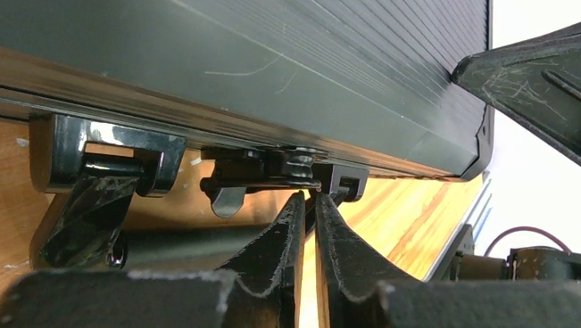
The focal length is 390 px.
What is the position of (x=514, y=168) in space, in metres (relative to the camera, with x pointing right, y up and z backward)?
(0.426, -0.009, -0.706)

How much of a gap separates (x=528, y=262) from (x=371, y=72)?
427 millimetres

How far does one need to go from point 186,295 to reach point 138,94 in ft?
0.15

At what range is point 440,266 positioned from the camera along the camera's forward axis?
470mm

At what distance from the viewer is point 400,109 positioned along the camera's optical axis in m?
0.12

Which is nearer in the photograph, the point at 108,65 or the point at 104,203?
the point at 108,65

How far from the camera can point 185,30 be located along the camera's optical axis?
0.06m

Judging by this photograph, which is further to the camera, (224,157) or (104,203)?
(224,157)

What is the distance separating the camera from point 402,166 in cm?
16.9

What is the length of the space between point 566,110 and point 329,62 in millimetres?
137

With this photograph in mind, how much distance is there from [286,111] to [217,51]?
0.082 feet

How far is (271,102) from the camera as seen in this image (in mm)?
83

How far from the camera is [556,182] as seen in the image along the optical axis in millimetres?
670

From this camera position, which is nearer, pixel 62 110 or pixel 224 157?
pixel 62 110

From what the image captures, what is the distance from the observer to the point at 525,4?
0.62 meters

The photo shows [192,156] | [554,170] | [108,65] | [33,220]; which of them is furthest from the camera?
[554,170]

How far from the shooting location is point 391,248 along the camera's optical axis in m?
0.36

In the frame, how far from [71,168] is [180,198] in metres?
0.08

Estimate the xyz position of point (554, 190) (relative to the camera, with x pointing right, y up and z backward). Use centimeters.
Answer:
(48.5, -4.9, -67.5)

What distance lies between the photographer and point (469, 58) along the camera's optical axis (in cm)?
16.7

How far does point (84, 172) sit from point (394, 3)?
0.11 meters

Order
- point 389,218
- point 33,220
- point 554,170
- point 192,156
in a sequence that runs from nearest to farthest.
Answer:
1. point 33,220
2. point 192,156
3. point 389,218
4. point 554,170

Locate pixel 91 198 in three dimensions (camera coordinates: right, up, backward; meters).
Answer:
(-0.054, -0.009, -0.109)
